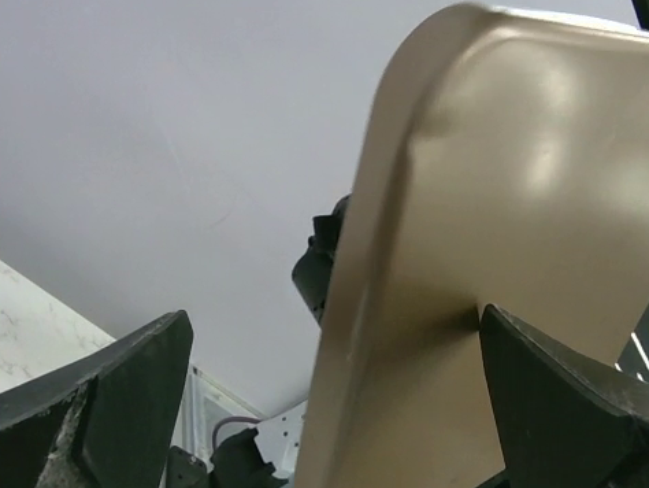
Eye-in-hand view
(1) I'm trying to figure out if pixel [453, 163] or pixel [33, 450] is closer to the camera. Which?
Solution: Pixel [33, 450].
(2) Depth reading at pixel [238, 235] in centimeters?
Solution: 84.9 centimetres.
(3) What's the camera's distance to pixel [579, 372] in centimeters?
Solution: 9.2 centimetres.
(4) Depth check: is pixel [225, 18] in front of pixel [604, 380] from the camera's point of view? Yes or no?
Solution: No.
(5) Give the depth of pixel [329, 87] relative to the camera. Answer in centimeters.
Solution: 76.4 centimetres.
